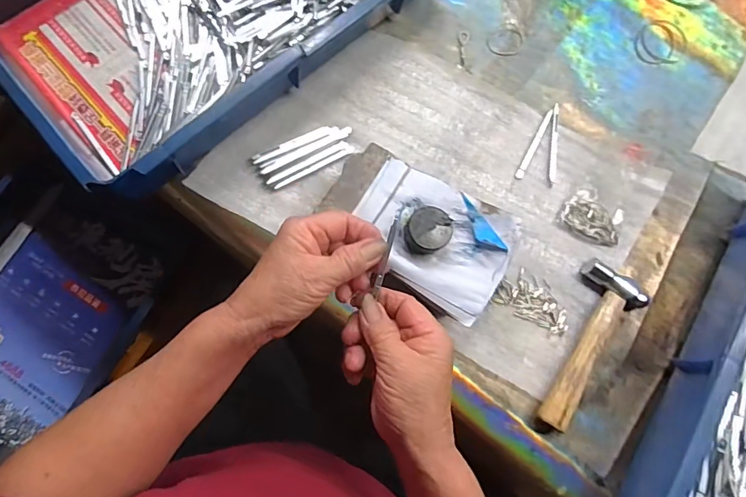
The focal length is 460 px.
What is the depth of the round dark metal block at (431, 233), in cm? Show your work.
Opposite edges: (402, 230), (453, 230)
True size ≈ 4.5 cm
Apparent size = 453 - 402 = 51 px
Distance from the camera = focal length * true size / apparent size = 460 * 4.5 / 51 = 40.6 cm
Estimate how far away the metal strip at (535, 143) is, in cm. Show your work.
Opposite edges: (552, 108), (517, 179)
True size ≈ 8.3 cm
Apparent size = sqrt((552 - 517)^2 + (179 - 108)^2) = 79 px
Distance from the camera = focal length * true size / apparent size = 460 * 8.3 / 79 = 48.3 cm
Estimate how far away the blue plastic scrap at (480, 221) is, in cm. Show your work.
Opposite edges: (461, 192), (507, 253)
True size ≈ 6.8 cm
Apparent size = sqrt((507 - 461)^2 + (253 - 192)^2) = 76 px
Distance from the camera = focal length * true size / apparent size = 460 * 6.8 / 76 = 41.2 cm
